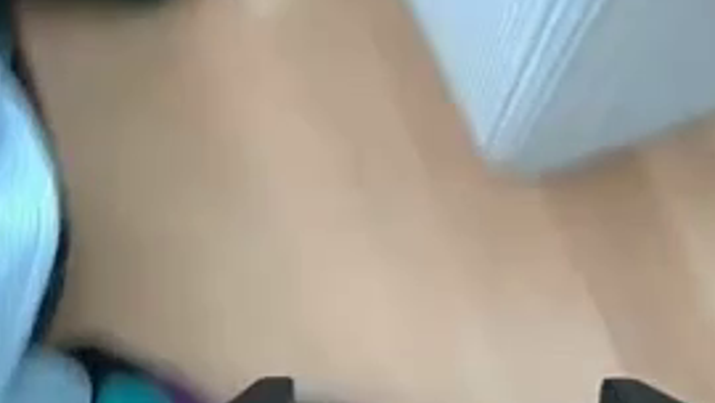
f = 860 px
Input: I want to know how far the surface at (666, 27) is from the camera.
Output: 0.243 m.
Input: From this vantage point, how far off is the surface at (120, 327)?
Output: 0.357 m.
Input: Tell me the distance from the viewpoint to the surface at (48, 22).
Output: 0.400 m.
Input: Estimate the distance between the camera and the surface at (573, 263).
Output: 0.371 m.
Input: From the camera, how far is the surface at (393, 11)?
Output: 0.407 m.
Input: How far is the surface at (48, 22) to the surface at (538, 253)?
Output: 0.244 m.
